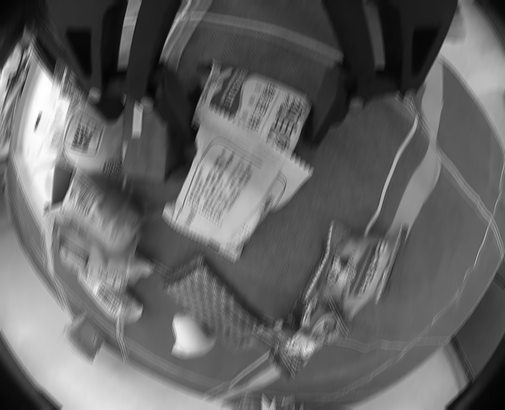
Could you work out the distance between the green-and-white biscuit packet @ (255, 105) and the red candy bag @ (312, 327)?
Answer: About 15.8 centimetres
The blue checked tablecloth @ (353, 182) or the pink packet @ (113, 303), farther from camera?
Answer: The pink packet
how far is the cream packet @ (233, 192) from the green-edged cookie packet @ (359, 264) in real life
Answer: About 9.6 centimetres
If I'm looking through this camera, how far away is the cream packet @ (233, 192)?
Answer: About 10.4 centimetres
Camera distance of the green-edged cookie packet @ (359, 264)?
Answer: About 11.1 centimetres
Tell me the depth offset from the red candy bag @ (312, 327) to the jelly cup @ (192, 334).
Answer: About 2.6 centimetres
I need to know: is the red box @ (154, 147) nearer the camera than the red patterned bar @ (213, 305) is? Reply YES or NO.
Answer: YES
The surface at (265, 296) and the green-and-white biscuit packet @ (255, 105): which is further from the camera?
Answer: The surface at (265, 296)
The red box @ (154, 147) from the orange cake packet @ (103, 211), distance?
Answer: About 6.0 centimetres
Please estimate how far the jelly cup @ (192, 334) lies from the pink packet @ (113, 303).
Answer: About 9.4 centimetres
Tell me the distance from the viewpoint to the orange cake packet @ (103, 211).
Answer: About 10.6 centimetres
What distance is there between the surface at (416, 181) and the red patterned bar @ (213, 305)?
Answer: About 19.8 centimetres
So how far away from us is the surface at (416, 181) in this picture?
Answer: About 11.2 centimetres
